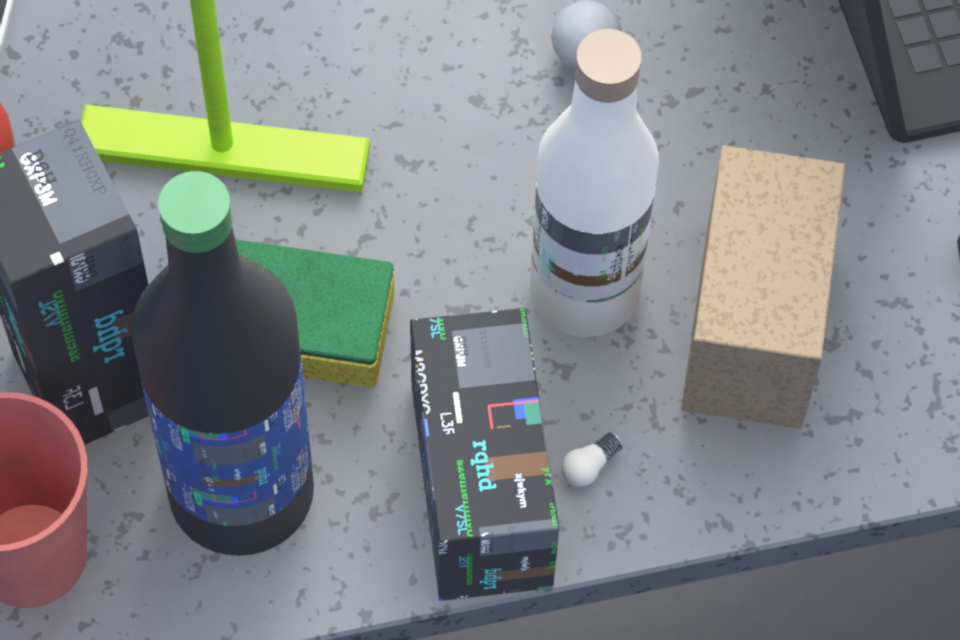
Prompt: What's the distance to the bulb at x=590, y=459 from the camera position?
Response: 1.39 meters

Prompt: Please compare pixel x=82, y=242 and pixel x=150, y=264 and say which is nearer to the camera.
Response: pixel x=82, y=242

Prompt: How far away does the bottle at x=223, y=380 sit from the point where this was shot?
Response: 1.21 meters

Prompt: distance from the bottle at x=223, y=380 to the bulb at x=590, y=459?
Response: 0.25 meters

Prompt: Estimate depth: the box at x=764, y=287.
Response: 1.36 meters

